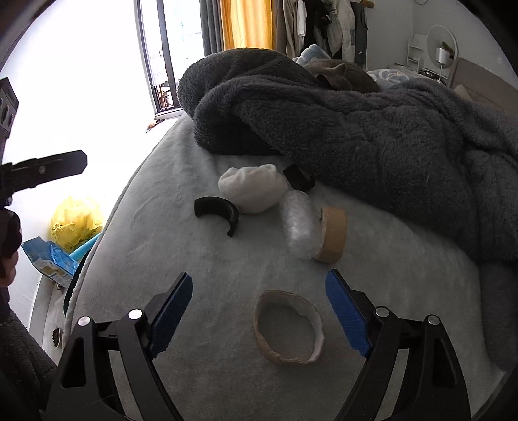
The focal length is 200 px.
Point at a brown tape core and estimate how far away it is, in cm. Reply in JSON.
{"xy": [333, 234], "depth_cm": 13.9}
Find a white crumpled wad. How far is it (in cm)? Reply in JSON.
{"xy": [252, 189], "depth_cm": 17.1}
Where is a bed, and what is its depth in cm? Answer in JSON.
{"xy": [200, 324], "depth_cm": 12.5}
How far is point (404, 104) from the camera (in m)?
0.208
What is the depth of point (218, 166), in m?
0.275
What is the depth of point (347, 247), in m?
0.174
